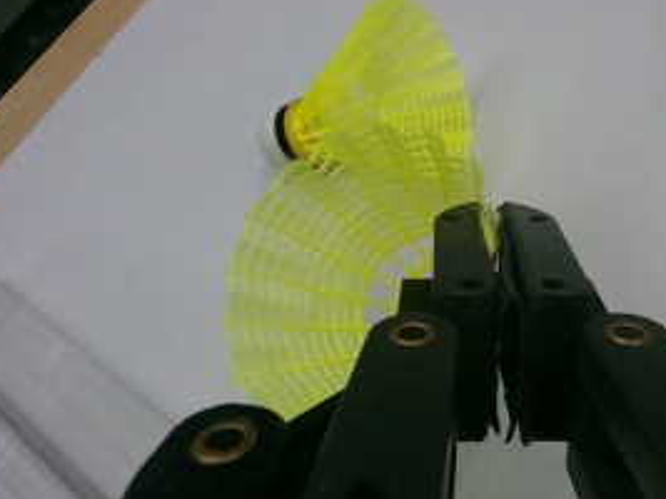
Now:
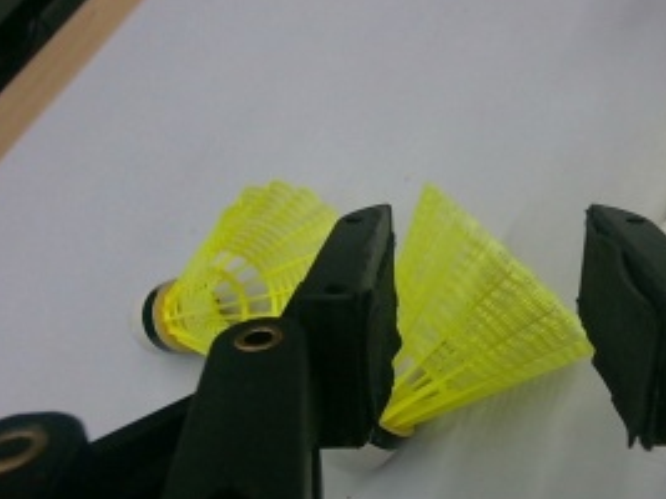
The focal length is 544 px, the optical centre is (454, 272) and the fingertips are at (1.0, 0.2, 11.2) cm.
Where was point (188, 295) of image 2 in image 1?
[312, 115]
